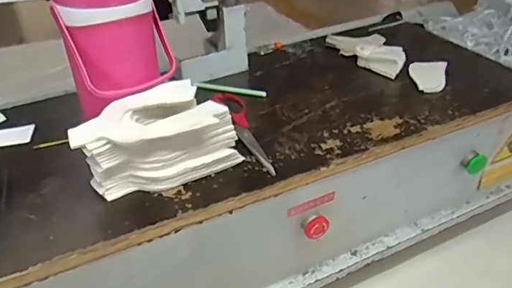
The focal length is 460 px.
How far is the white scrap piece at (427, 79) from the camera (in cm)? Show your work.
Edge pixels: (408, 75), (446, 75)
Real size: about 6.6 cm
Size in pixels = 446 - 408 = 38 px
Distance from the camera = focal length * real size / size in pixels = 460 * 6.6 / 38 = 79.9 cm
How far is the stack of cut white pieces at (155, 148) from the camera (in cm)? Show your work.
Edge pixels: (87, 163), (229, 111)
Real size: about 20.2 cm
Size in pixels = sqrt((229 - 87)^2 + (163 - 111)^2) = 151 px
Distance from the camera = focal length * real size / size in pixels = 460 * 20.2 / 151 = 61.5 cm
